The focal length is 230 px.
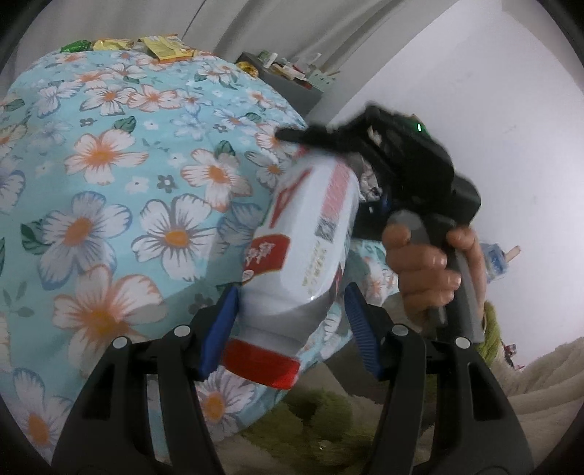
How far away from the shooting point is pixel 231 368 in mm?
94

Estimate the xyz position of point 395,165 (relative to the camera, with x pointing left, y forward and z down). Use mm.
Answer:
(-78, 154, -53)

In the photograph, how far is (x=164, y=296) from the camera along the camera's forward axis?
0.351 ft

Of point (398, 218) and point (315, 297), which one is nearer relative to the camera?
point (315, 297)

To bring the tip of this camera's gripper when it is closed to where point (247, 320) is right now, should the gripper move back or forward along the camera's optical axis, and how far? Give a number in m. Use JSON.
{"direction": "back", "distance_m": 0.027}

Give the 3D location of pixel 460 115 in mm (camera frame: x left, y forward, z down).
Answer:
(-1398, 1298, -999)

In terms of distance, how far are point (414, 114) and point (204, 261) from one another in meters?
1.95

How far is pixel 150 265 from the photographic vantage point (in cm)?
11.1

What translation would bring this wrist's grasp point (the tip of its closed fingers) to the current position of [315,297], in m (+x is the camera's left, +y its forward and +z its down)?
(-0.011, -0.025, -0.004)

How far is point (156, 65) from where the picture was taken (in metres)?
0.23

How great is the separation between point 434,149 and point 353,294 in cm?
11.5

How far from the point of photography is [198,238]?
0.463 feet

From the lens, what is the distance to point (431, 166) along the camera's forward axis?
135 mm

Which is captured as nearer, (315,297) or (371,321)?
(371,321)

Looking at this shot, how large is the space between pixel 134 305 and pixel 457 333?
199mm

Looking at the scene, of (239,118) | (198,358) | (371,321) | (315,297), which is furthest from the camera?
(239,118)

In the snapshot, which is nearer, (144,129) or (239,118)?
(144,129)

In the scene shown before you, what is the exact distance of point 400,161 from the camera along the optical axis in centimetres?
14.4

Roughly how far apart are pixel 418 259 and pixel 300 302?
9.2 centimetres

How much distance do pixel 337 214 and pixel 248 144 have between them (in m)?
0.17

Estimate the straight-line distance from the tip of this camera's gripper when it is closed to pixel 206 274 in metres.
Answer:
0.06

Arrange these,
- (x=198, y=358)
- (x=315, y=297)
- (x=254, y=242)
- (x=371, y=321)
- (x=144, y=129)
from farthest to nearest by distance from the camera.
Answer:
(x=144, y=129)
(x=254, y=242)
(x=315, y=297)
(x=371, y=321)
(x=198, y=358)

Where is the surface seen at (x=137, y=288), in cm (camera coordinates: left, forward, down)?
(8.5, 9.9, 3.0)

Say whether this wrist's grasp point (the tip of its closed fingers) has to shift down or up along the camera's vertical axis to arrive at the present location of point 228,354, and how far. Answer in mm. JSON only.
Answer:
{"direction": "down", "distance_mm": 25}

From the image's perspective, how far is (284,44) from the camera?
43.46 inches

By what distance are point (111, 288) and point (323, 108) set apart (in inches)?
68.63

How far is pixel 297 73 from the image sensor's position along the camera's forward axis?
1.17 meters
